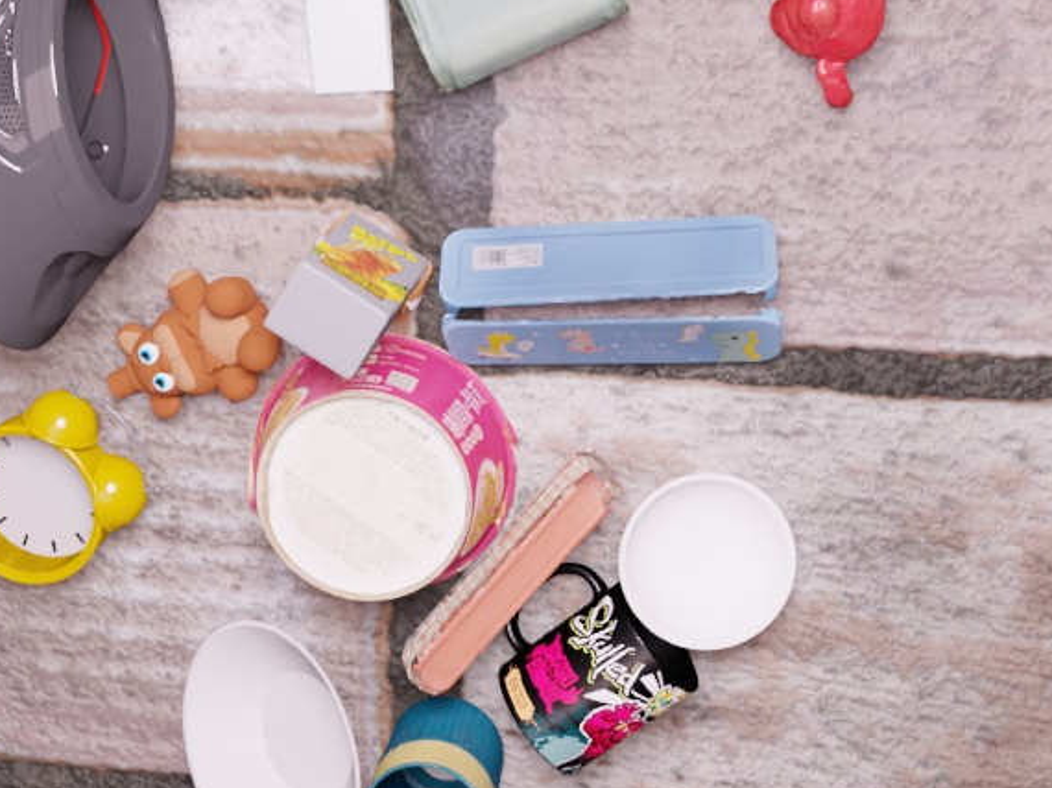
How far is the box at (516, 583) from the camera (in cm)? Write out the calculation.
Edge pixels: (605, 466), (411, 682)
True span ≈ 18.8 cm
Apparent span = √((605 - 411)² + (682 - 466)²) = 290 px
Focal length ≈ 1690 px
Distance from the camera = focal length × true span / apparent span = 1690 × 18.8 / 290 = 109.6 cm
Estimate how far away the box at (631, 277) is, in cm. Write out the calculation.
Edge pixels: (443, 301), (777, 286)
True span ≈ 20.9 cm
Apparent span = √((777 - 443)² + (301 - 286)²) = 334 px
Distance from the camera = focal length × true span / apparent span = 1690 × 20.9 / 334 = 105.8 cm
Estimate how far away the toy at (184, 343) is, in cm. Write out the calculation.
Edge pixels: (117, 343), (281, 343)
True span ≈ 10.7 cm
Apparent span = 281 - 117 = 164 px
Distance from the camera = focal length × true span / apparent span = 1690 × 10.7 / 164 = 110.3 cm
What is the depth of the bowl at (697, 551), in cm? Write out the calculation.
Edge pixels: (618, 562), (797, 562)
True span ≈ 11.3 cm
Apparent span = 797 - 618 = 179 px
Distance from the camera = focal length × true span / apparent span = 1690 × 11.3 / 179 = 106.7 cm
